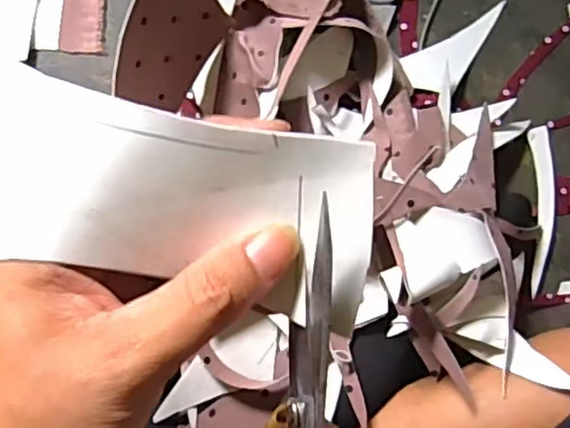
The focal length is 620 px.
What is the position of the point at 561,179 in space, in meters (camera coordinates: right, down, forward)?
(0.231, -0.029, 0.512)

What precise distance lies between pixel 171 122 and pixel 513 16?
0.422 meters

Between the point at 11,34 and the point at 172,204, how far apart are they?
0.352 meters

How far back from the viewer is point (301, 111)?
1.507 feet

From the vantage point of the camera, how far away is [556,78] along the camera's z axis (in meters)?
0.516

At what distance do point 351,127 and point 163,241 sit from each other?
0.960 feet

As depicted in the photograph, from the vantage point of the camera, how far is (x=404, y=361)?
43.0 centimetres

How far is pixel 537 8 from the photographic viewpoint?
51.9 cm

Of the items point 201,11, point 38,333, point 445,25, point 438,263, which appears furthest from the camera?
point 445,25

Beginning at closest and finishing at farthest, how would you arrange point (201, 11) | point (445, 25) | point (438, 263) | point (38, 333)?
point (38, 333)
point (438, 263)
point (201, 11)
point (445, 25)

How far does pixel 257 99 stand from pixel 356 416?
0.221 meters

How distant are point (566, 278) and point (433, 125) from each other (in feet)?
0.585

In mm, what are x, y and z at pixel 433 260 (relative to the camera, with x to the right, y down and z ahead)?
(91, 28, 377)

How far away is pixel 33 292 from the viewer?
183 mm

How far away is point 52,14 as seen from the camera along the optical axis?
481mm

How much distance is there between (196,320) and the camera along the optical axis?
185 mm

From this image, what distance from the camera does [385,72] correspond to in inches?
17.71

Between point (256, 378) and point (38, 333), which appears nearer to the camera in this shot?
point (38, 333)

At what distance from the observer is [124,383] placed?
0.578 feet

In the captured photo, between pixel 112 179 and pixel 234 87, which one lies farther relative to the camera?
pixel 234 87

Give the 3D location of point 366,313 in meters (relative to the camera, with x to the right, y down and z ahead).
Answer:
(0.055, 0.067, 0.415)

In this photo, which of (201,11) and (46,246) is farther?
(201,11)

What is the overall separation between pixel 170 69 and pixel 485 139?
23.4cm
